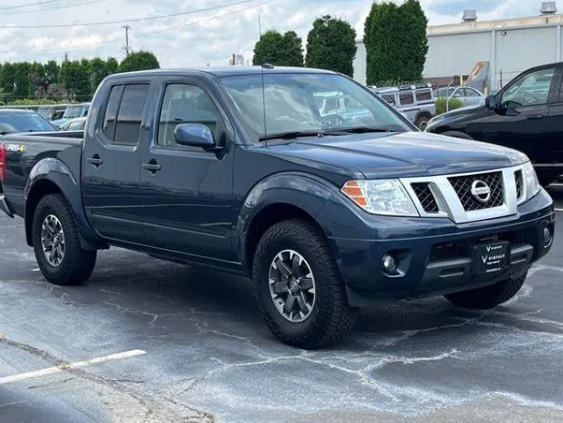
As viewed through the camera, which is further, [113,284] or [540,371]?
[113,284]

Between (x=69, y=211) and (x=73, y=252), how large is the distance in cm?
37

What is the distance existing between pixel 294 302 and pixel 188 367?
80 cm

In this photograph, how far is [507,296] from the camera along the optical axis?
6742mm

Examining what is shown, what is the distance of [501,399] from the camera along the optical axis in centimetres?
487

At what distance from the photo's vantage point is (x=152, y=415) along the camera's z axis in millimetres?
4907

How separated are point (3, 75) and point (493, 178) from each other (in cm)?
5519

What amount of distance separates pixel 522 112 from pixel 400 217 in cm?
775

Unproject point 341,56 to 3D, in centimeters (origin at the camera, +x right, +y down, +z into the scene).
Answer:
(245, -629, 3679)

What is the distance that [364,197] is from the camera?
18.0ft

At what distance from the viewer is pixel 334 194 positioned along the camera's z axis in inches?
220

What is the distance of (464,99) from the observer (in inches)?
1401

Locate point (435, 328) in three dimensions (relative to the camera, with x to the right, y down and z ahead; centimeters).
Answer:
(108, 83, 637)

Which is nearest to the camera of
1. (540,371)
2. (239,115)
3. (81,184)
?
(540,371)

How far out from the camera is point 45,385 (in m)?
5.58

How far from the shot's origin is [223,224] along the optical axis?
21.1 ft

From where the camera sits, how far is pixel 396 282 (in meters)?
5.46

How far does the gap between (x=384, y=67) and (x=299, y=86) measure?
29343mm

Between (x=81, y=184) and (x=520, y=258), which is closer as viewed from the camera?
(x=520, y=258)

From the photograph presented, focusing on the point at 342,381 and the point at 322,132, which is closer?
the point at 342,381

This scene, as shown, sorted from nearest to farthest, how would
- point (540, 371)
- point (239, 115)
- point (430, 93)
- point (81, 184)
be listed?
1. point (540, 371)
2. point (239, 115)
3. point (81, 184)
4. point (430, 93)

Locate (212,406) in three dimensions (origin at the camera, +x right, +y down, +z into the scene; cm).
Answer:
(-38, 107, 498)

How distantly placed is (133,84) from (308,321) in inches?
112
